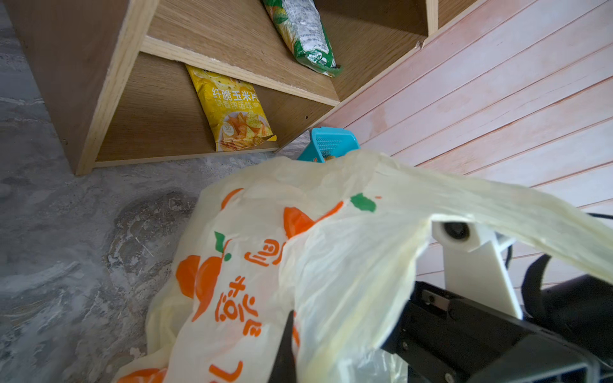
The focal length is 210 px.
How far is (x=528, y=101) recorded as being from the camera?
455 mm

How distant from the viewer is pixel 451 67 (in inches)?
19.95

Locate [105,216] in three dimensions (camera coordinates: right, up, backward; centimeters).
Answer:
(-19.8, -1.8, -21.8)

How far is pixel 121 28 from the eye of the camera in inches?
4.41

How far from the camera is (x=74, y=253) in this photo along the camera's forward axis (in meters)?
0.193

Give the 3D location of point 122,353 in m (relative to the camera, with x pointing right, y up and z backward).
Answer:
(-0.161, -0.133, -0.194)

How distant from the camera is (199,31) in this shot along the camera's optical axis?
0.521ft

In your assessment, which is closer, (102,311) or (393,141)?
(102,311)

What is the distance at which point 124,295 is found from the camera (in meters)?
0.208

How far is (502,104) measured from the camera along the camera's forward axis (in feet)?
1.563

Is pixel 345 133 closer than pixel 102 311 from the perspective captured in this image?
No

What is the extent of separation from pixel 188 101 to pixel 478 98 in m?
0.609

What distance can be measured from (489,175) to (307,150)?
0.450 meters

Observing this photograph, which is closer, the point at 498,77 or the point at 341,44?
the point at 341,44

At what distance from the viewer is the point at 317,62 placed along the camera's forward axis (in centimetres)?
27.1

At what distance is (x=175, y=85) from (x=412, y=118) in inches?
21.53

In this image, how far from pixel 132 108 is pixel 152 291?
0.199 metres

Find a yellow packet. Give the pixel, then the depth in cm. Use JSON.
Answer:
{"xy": [232, 109], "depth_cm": 35.0}
